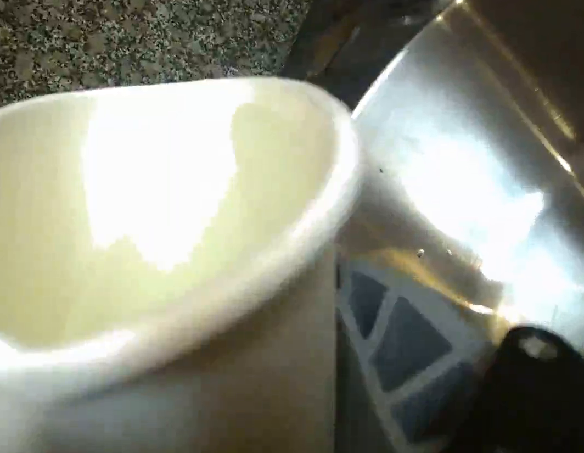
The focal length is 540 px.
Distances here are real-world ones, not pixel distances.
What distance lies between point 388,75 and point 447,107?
0.026 metres

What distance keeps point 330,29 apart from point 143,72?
19.2 centimetres

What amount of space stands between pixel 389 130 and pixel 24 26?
1.203ft

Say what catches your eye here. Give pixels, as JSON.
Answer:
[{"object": "cup", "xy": [130, 287]}]

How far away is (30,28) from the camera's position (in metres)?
0.425

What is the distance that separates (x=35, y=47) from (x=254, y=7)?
0.276 metres

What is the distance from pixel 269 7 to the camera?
61.8 cm

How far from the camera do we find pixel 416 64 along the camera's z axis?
8.57 inches

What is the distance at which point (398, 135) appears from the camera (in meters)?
0.220

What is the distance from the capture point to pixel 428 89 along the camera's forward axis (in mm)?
219

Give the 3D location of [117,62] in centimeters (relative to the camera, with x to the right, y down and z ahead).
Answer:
(-16.4, -15.4, 48.4)

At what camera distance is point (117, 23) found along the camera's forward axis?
48.4 centimetres

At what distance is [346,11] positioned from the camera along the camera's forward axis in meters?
0.520

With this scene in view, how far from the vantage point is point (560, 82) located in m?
0.210

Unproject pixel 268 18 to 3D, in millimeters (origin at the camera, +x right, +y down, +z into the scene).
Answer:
(-19, -244, 617)
